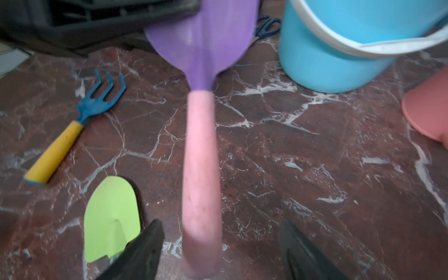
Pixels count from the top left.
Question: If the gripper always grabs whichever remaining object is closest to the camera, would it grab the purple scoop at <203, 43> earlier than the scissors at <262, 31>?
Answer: yes

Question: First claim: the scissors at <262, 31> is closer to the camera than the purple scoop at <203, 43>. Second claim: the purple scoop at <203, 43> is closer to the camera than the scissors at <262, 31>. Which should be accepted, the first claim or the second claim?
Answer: the second claim

